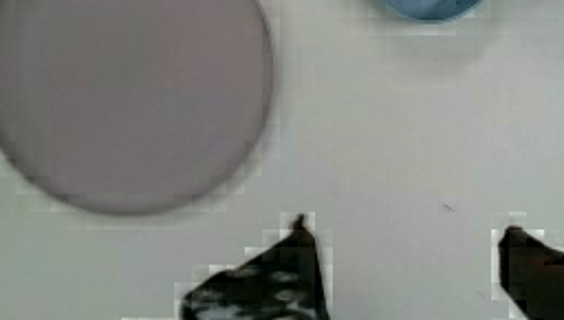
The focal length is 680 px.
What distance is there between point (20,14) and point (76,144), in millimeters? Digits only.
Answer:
109
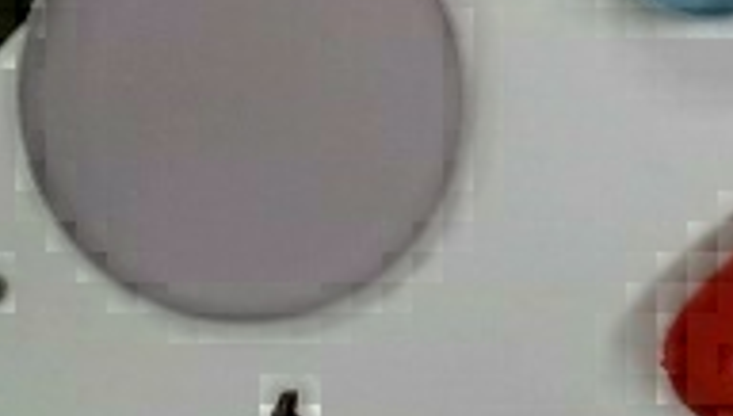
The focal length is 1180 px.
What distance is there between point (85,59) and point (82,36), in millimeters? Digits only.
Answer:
11
